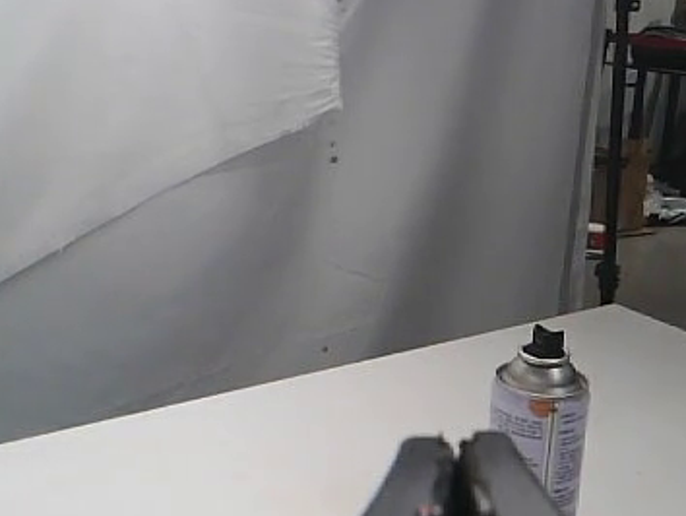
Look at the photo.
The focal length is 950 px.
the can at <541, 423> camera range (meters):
0.6
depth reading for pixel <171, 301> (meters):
1.1
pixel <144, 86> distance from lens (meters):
1.0
